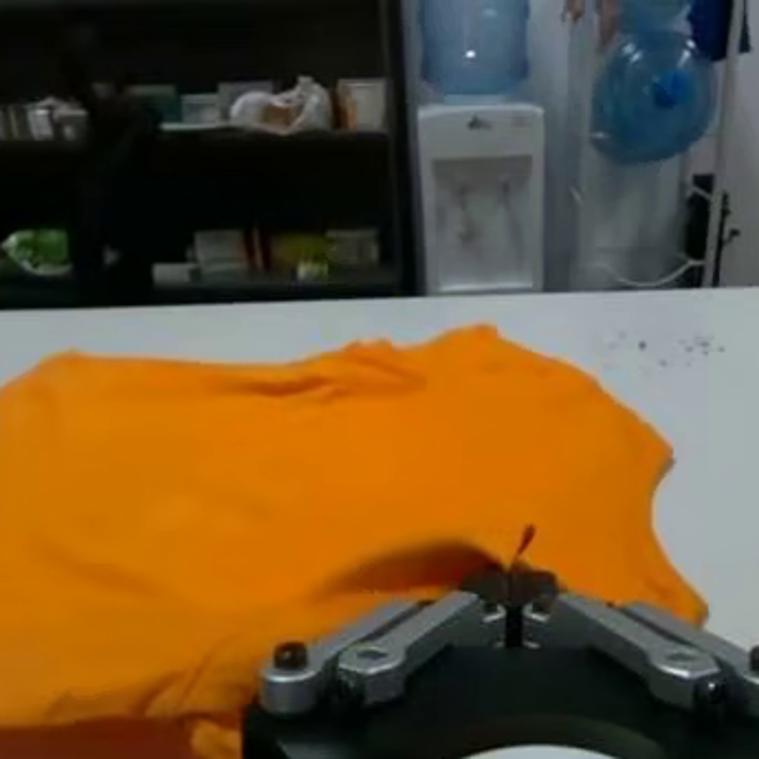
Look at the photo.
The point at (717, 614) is 0 mm above the tabletop.
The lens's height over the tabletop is 259 mm.
